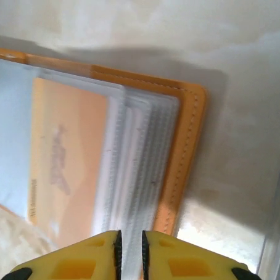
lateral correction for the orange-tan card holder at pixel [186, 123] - Right.
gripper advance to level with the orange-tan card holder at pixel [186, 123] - 2.2 cm.
